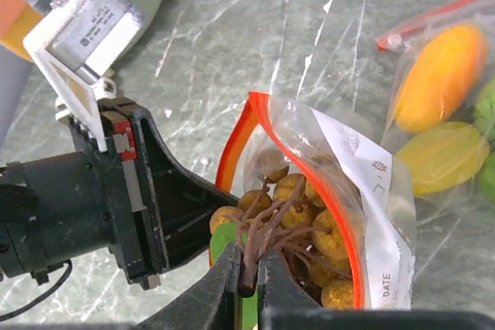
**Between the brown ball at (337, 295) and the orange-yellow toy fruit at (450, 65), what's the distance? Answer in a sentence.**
A straight line from the brown ball at (337, 295) to the orange-yellow toy fruit at (450, 65) would be 28.6 cm long.

